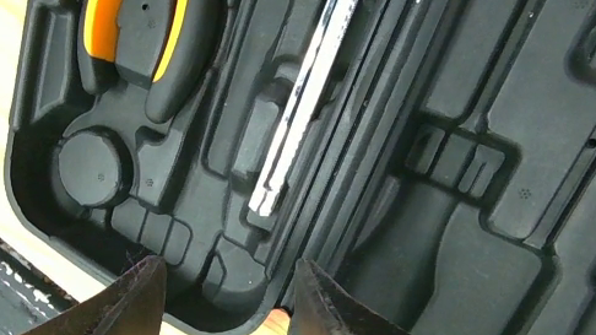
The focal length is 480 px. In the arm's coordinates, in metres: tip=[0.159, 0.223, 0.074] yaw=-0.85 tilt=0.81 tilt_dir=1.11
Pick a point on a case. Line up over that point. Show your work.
Case: at (547, 101)
Where the gripper would land: (265, 248)
Gap right in the picture ≈ 0.089 m
Gap up in the picture ≈ 0.053 m
Picture right, in the arm's axes = (cos(yaw), sin(yaw)) = (cos(-0.85), sin(-0.85)) = (0.660, -0.751)
Picture up, in the arm's axes = (-sin(yaw), cos(yaw)) = (0.751, 0.660)
Move = gap right × picture right + gap up × picture up = 0.089 × (0.660, -0.751) + 0.053 × (0.751, 0.660) = (0.099, -0.032) m
Goal = tip + move = (0.159, 0.223) + (0.099, -0.032) = (0.258, 0.191) m
Length of the move = √(0.099² + (-0.032)²) = 0.104 m
Lined up to begin with (within 0.02 m)? 0.104 ≥ 0.02, so no
